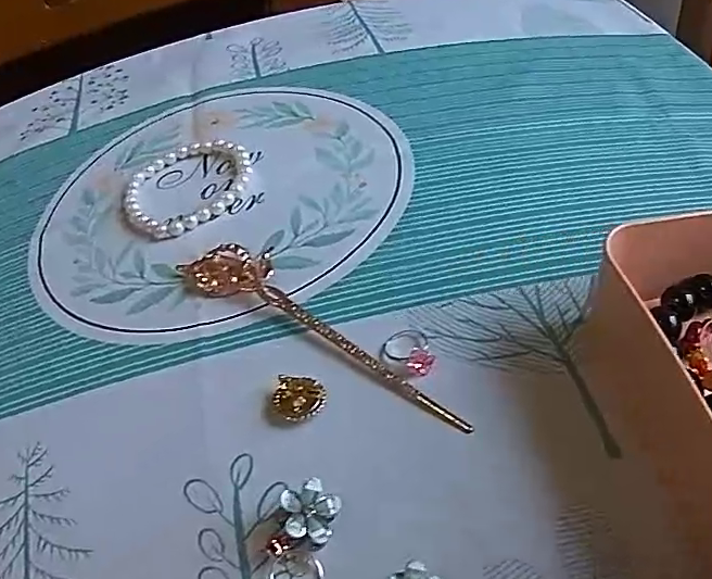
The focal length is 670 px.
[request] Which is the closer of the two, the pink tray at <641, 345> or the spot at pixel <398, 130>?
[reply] the pink tray at <641, 345>
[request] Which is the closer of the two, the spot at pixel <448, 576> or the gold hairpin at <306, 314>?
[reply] the spot at pixel <448, 576>
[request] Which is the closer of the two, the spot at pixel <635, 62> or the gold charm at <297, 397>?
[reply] the gold charm at <297, 397>
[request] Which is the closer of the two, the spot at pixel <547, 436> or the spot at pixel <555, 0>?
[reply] the spot at pixel <547, 436>
